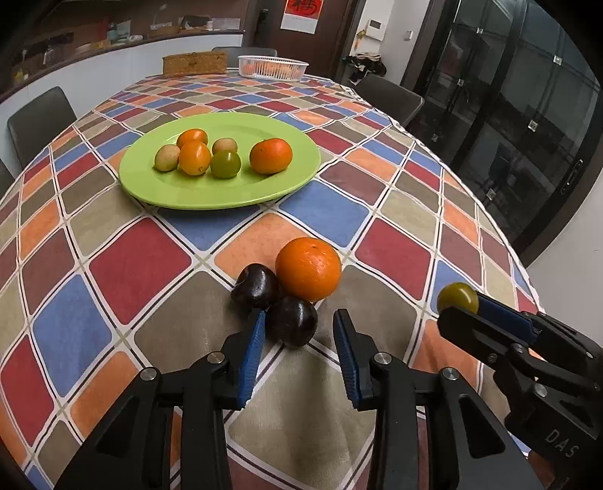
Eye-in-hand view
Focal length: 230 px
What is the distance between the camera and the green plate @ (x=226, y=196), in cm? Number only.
16.9
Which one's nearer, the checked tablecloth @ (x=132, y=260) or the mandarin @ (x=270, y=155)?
checked tablecloth
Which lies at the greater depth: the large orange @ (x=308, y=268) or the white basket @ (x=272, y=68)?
white basket
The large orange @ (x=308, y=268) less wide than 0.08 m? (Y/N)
Y
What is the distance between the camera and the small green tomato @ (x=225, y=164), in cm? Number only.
19.1
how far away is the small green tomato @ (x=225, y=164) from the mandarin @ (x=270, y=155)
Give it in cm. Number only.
4.2
